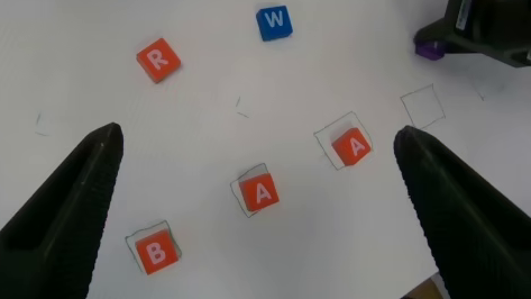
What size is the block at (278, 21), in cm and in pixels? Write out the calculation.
Actual span ≈ 3.2 cm
Edge pixels: (259, 26), (289, 19)
Apparent span = √((289 - 259)² + (26 - 19)²) = 31 px
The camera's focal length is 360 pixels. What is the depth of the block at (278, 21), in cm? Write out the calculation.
Depth = focal length × actual span / apparent span = 360 × 3.2 / 31 = 37.2 cm
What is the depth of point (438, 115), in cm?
43.4
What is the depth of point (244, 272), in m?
0.352
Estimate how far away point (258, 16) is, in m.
0.370
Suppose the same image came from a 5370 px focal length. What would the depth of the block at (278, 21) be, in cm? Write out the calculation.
Depth = focal length × actual span / apparent span = 5370 × 3.2 / 31 = 554.3 cm
